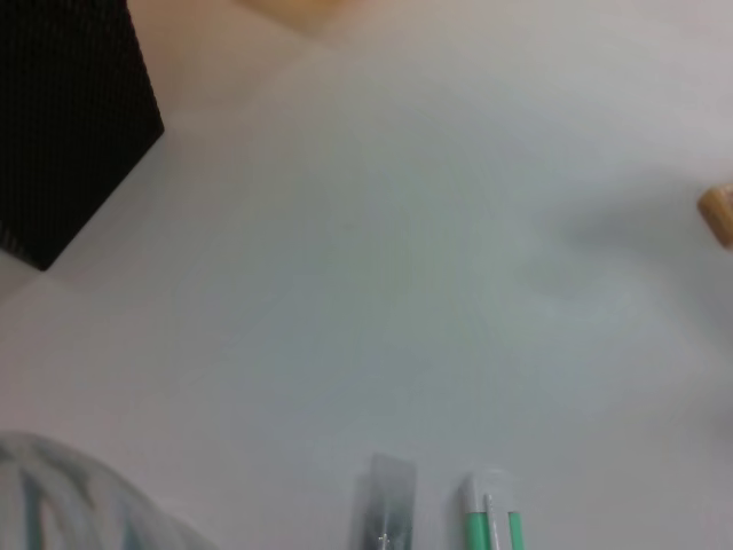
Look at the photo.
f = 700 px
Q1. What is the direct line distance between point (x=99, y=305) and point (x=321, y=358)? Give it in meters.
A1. roughly 0.076 m

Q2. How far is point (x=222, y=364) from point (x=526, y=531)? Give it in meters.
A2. roughly 0.107 m

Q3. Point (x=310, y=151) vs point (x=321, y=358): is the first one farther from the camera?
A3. yes

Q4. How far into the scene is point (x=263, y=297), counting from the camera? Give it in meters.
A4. roughly 0.240 m

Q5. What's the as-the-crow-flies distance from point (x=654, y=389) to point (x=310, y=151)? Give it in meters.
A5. roughly 0.149 m

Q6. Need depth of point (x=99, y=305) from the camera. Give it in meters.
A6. roughly 0.235 m

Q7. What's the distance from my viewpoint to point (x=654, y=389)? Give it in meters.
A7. roughly 0.235 m

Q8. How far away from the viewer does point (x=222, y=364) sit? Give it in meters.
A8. roughly 0.228 m

